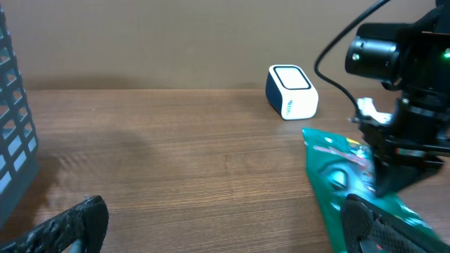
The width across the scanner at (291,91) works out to 11.6 centimetres.
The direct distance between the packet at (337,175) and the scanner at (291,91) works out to 20.0 centimetres.
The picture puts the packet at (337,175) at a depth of 35.2 centimetres.
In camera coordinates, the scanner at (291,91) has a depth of 48.0 centimetres.
